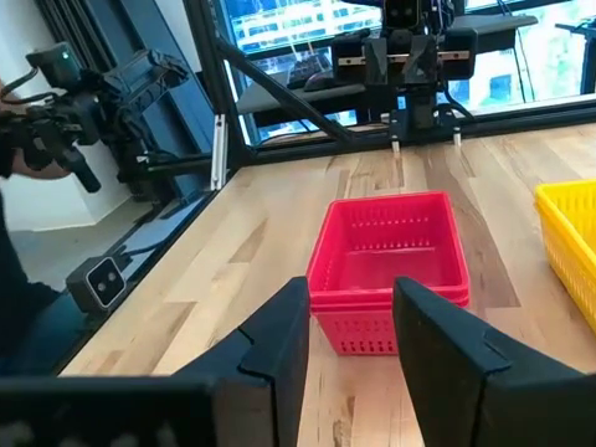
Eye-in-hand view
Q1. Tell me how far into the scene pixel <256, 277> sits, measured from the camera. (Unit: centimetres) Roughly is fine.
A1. 45 cm, roughly.

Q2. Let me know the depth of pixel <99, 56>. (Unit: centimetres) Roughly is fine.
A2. 271 cm or so.

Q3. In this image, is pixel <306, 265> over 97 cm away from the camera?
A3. nope

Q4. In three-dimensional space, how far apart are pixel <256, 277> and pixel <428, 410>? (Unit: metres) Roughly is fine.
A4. It comes to 0.38 m.

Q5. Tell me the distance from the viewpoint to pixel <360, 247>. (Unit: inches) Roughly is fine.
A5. I'd estimate 18 in.

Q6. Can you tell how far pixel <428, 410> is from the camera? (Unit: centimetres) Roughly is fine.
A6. Its depth is about 8 cm.

